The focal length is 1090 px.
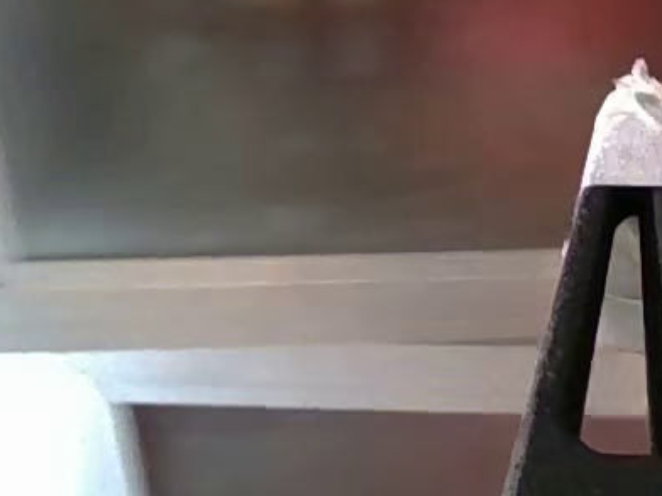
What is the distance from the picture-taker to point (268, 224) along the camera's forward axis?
0.419 meters

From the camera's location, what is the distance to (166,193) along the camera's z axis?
42.0 centimetres

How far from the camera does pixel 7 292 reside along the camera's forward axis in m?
0.454

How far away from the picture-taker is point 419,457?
44.5cm

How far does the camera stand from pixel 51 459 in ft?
1.597

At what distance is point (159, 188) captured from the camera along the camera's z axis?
0.420 metres

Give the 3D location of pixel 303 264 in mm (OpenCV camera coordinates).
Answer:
(-8, 6, 423)

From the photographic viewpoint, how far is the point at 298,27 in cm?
37.1

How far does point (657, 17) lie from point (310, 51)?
0.117m

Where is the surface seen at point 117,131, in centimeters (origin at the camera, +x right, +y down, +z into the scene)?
(-7.2, -4.2, 40.9)

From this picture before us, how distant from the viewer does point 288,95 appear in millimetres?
386

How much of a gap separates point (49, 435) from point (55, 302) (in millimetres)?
63

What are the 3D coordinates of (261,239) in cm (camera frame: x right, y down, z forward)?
(-2.4, -0.4, 42.4)

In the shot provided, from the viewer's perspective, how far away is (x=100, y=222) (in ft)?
1.426

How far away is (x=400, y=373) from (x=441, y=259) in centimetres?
4.5
